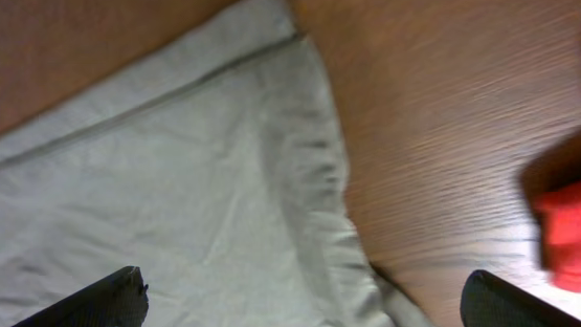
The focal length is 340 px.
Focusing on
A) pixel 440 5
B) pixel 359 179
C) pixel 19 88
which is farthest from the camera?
pixel 19 88

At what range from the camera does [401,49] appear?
0.160m

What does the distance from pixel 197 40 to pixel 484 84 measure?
0.476ft

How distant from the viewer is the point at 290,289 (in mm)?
216

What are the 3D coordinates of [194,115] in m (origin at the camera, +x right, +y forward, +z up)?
(-0.053, 0.191, 0.027)

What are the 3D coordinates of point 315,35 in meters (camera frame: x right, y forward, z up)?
(0.013, 0.166, 0.063)

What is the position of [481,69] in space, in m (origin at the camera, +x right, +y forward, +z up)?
(0.090, 0.156, 0.044)

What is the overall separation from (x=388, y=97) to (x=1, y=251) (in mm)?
290

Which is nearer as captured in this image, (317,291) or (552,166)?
(552,166)

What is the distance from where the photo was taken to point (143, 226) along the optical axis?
22.2cm

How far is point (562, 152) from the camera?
0.160 meters

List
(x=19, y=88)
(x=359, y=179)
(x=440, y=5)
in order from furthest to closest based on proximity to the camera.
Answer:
(x=19, y=88)
(x=359, y=179)
(x=440, y=5)

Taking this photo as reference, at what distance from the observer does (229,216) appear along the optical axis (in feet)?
0.680

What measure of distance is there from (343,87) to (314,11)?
0.039 meters

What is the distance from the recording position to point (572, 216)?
0.152 metres

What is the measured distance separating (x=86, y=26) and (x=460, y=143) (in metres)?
0.208

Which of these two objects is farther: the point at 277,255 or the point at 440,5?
the point at 277,255

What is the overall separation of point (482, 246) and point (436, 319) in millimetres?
55

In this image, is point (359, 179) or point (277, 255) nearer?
point (359, 179)

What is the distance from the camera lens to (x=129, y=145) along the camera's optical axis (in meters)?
0.205

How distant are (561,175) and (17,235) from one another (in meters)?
0.342

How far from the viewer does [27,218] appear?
238 mm

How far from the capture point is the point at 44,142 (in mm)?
217
